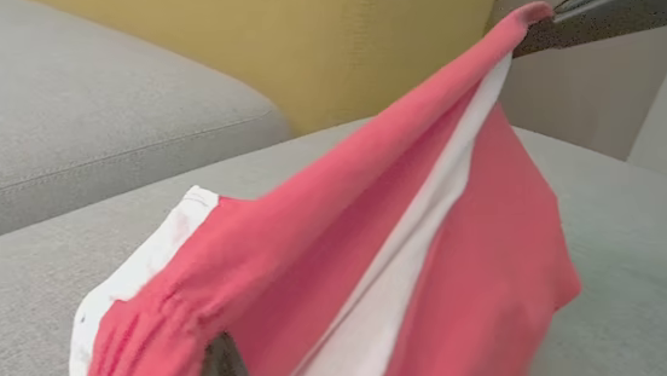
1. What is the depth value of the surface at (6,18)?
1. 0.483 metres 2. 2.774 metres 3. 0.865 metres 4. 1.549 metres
3
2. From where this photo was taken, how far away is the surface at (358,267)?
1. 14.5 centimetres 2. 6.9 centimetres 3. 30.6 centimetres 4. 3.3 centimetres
1
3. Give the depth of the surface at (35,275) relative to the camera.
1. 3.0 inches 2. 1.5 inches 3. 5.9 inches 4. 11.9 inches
4
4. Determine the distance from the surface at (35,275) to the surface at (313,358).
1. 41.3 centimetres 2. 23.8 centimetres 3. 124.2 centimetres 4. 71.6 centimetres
2
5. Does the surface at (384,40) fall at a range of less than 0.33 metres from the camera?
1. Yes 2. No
2
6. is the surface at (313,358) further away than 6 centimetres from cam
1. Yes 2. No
1
